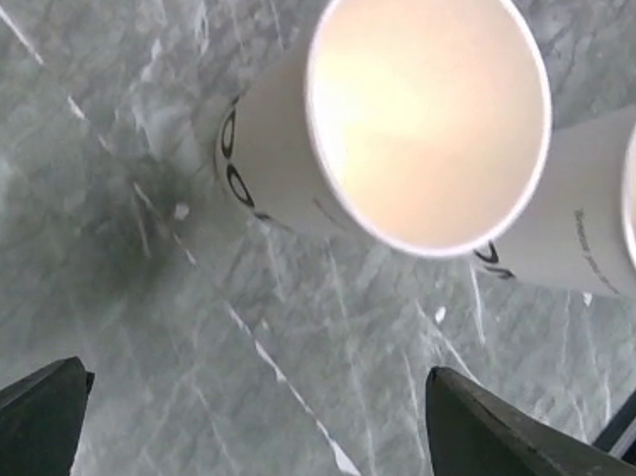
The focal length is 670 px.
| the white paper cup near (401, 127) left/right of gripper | right |
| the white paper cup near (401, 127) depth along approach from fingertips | 12cm |
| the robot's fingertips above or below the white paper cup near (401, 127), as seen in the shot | below |
